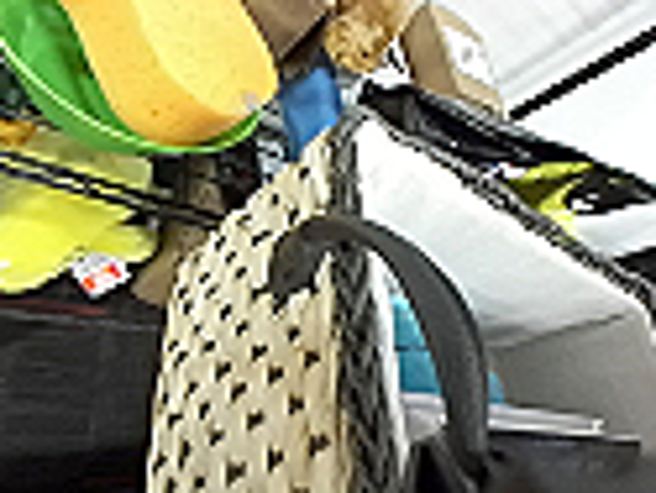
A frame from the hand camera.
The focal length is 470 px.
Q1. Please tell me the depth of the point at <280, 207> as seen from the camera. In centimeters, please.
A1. Roughly 24.7 centimeters.

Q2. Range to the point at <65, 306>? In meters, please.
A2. Roughly 0.694 meters.

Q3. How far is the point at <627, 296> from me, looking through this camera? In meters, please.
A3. Roughly 0.383 meters.

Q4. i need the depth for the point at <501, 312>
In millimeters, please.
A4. Roughly 398 millimeters.

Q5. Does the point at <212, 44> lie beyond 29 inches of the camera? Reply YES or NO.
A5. NO.

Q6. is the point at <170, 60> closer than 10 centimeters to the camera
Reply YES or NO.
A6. NO.

